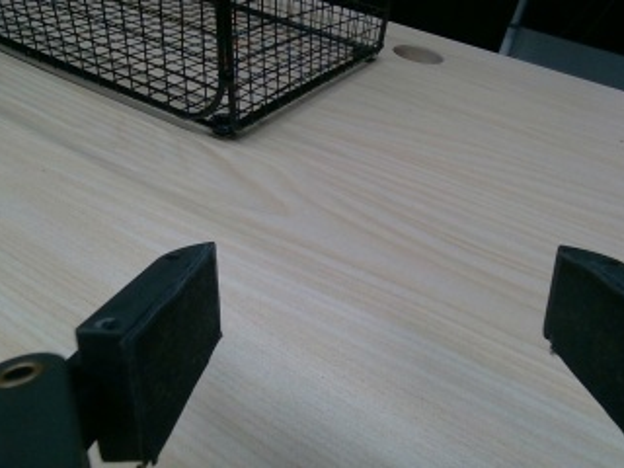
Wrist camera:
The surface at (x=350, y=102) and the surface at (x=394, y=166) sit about 8.4 cm from each other.
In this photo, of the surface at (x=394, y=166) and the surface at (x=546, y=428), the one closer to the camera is the surface at (x=546, y=428).
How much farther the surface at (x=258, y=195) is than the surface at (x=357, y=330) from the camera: 5.5 cm.
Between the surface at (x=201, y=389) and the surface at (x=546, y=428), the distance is 10.8 cm.
